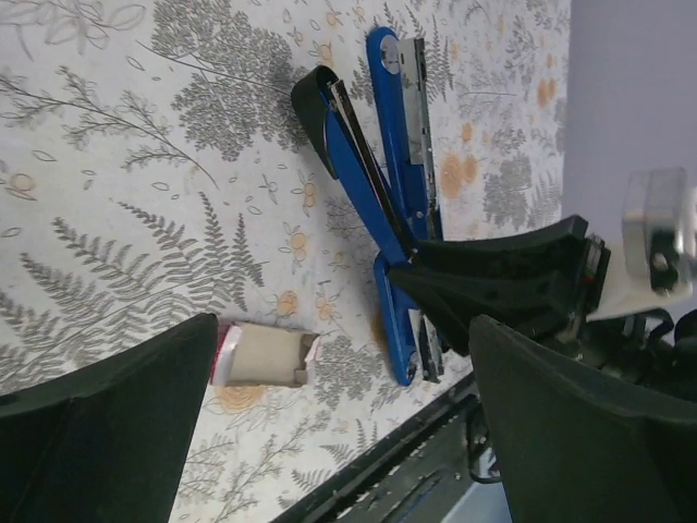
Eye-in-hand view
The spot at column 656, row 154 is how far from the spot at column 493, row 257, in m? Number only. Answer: 0.57
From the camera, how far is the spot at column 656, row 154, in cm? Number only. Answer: 66
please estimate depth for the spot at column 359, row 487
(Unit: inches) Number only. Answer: 15
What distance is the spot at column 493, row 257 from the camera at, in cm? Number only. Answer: 28
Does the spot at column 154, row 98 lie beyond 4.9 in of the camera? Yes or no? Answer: Yes
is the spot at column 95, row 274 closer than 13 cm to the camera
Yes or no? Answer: No
